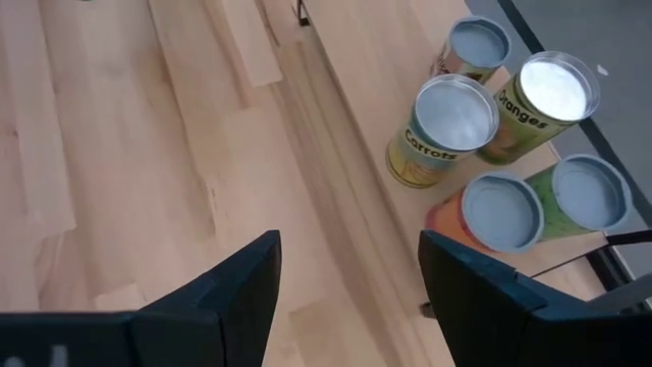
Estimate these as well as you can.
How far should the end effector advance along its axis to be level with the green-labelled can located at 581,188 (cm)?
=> 16.1 cm.
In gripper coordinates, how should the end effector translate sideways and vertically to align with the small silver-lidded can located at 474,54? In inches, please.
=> 5.5 in to the right / 2.4 in up.
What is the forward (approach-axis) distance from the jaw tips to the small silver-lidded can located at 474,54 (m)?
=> 0.263 m.
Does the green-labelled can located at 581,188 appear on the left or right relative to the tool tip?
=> Right.
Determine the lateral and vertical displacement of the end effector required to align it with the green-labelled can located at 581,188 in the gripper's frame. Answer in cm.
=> 20.3 cm to the right / 4.3 cm down.
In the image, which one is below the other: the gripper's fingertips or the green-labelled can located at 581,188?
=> The gripper's fingertips.
